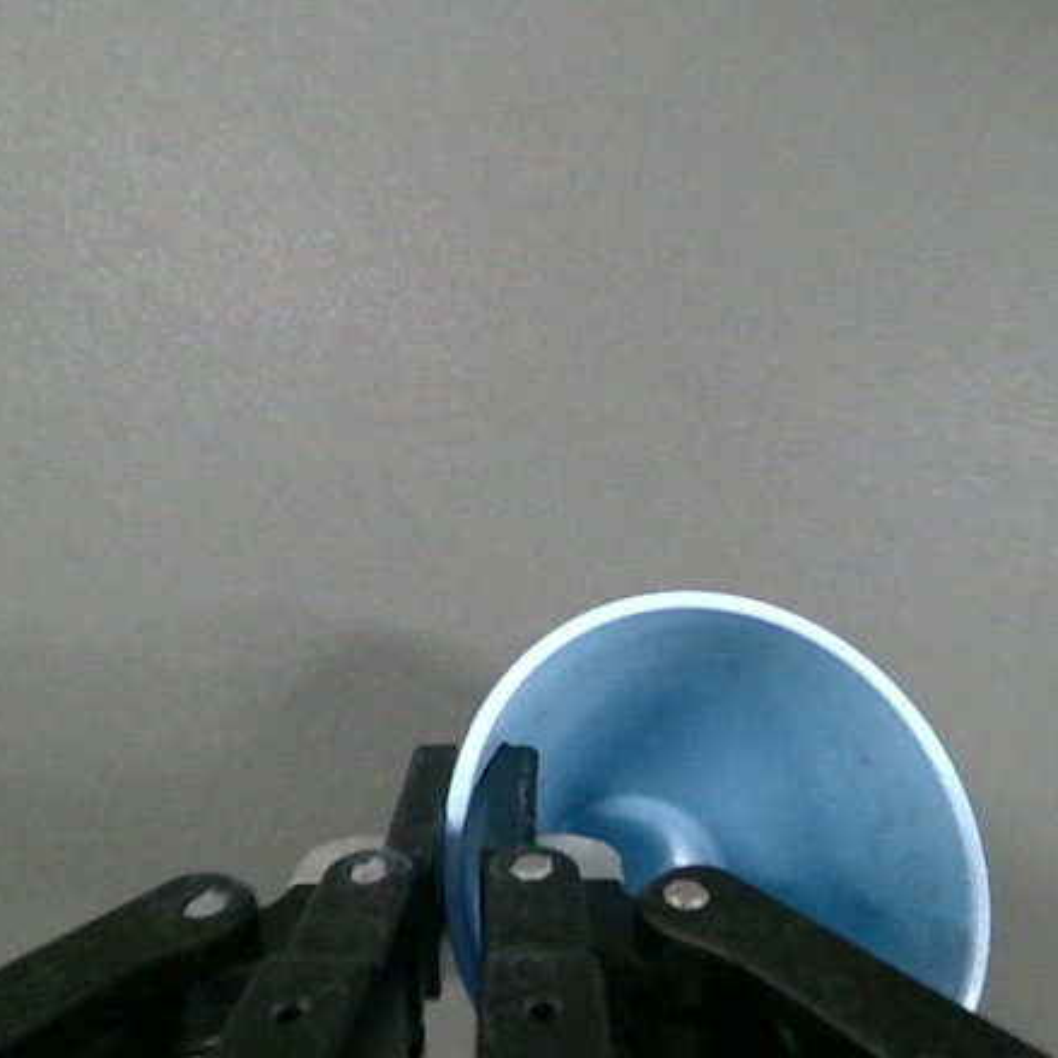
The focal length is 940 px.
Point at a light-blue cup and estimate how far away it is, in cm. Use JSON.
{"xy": [707, 731], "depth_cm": 18.3}
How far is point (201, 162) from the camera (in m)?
0.26
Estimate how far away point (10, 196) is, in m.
0.25
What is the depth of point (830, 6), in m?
0.27
